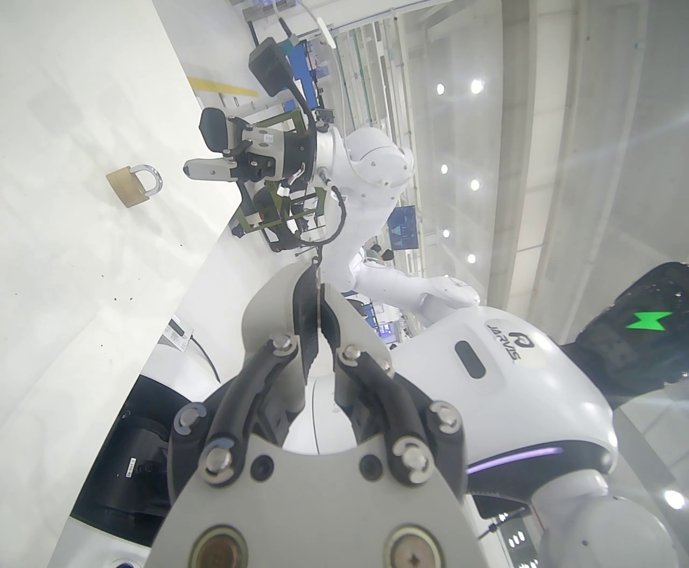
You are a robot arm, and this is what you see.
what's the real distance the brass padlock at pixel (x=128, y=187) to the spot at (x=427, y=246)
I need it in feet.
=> roughly 19.1 ft
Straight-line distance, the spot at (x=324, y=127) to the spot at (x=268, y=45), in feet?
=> roughly 0.4 ft
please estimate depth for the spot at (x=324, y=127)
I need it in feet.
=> roughly 1.0 ft
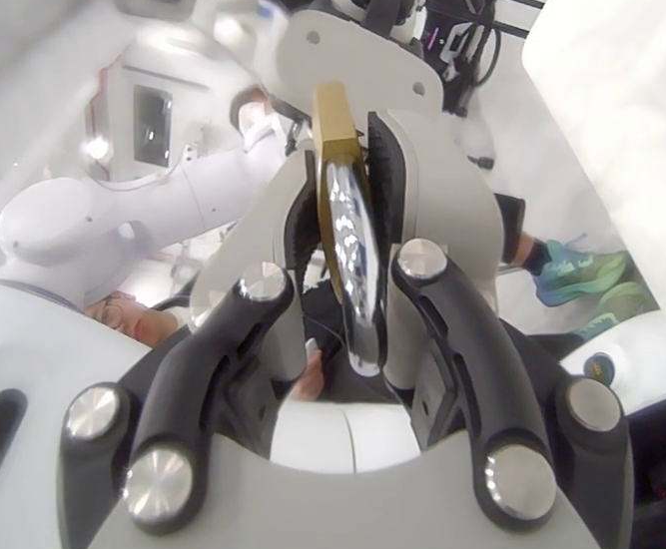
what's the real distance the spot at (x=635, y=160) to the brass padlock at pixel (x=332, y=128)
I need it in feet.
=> roughly 1.1 ft
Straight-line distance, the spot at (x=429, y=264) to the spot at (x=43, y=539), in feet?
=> roughly 1.1 ft
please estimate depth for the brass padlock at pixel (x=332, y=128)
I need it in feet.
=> roughly 0.4 ft
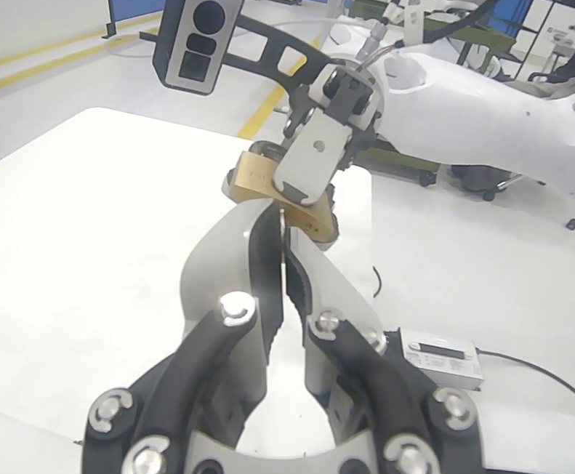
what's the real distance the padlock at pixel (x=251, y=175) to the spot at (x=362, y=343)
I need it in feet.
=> roughly 0.3 ft
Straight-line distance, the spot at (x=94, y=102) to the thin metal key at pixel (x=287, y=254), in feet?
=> roughly 8.0 ft
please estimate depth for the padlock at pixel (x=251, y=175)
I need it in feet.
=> roughly 0.5 ft
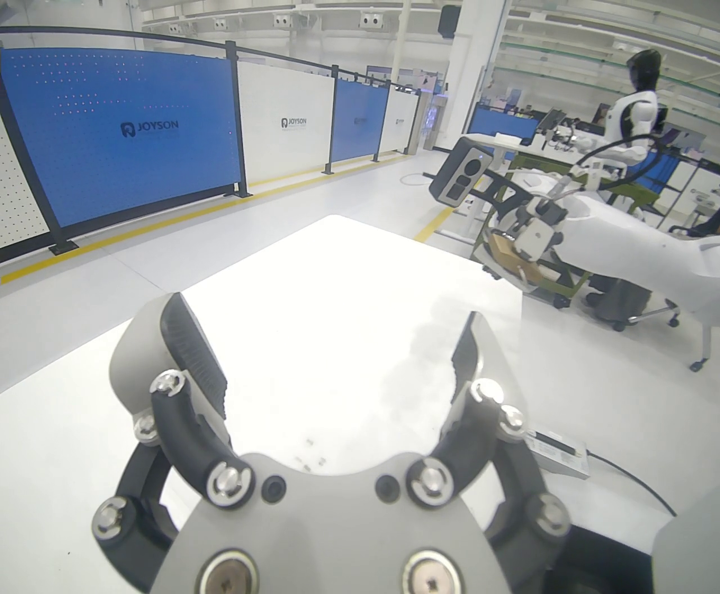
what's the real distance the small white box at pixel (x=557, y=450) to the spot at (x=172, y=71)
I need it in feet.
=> roughly 9.4 ft
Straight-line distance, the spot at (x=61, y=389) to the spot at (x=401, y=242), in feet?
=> roughly 2.5 ft
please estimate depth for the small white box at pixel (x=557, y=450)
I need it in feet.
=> roughly 2.9 ft
